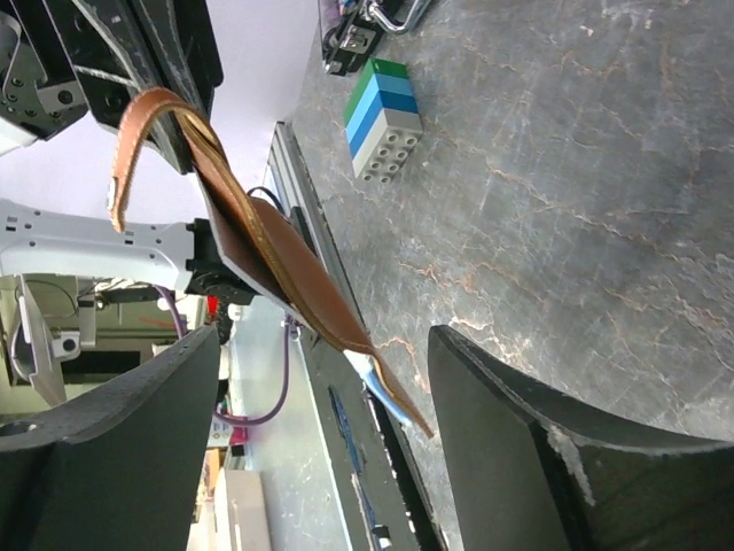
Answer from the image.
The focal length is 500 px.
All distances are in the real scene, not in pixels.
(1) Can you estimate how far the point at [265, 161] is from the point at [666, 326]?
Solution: 716 mm.
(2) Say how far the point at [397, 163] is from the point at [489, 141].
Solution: 109 mm.
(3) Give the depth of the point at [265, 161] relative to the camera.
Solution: 826 mm.
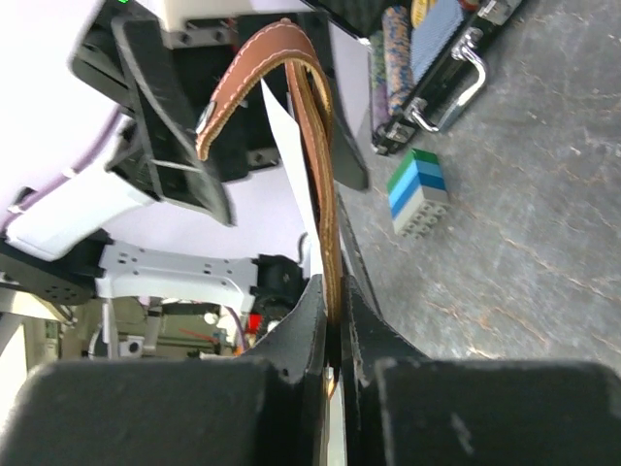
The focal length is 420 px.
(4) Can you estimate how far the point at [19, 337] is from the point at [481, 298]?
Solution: 5630 mm.
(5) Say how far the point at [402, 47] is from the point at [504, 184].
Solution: 264 mm.
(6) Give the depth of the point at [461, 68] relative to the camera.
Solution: 412 mm.
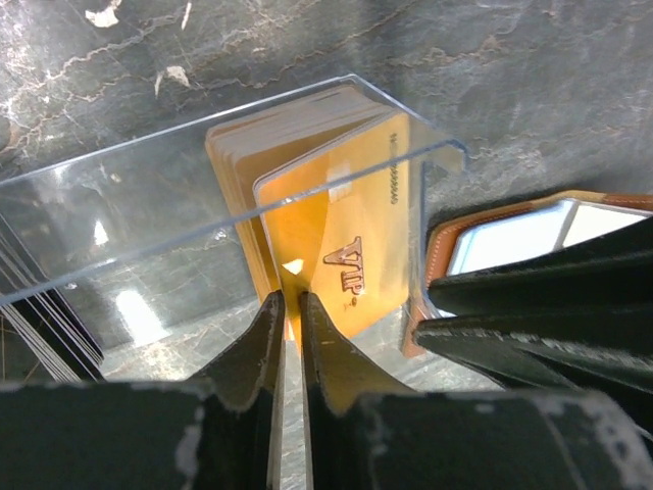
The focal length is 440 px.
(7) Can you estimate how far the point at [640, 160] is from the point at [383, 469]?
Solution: 281 mm.
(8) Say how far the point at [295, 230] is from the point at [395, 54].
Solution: 77 mm.
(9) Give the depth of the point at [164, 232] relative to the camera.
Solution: 168 mm.
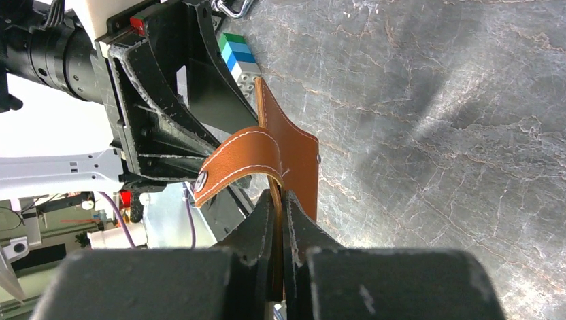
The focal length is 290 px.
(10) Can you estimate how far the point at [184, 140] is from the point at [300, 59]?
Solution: 191 mm.
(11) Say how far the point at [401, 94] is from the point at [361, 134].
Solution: 53 mm.
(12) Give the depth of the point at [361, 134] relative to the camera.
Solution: 283 mm.
